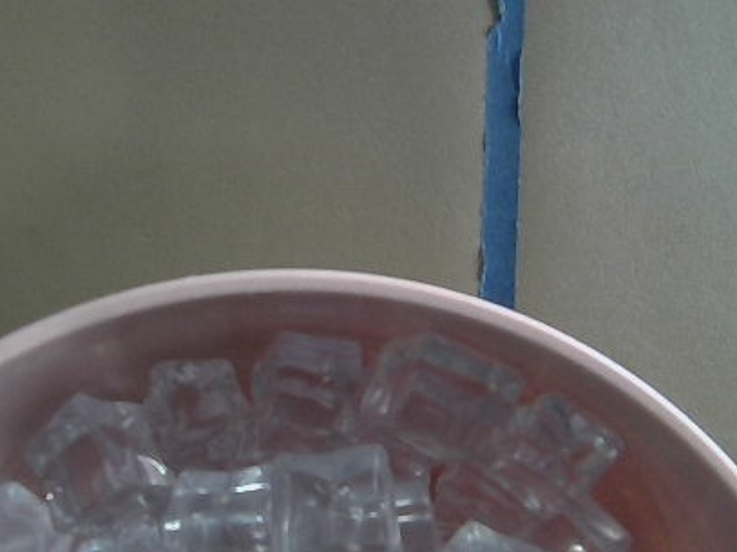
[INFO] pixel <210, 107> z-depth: 23 centimetres.
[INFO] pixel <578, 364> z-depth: 14 centimetres.
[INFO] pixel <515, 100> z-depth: 24 centimetres.
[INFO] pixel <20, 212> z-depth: 23 centimetres.
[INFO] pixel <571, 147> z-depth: 24 centimetres.
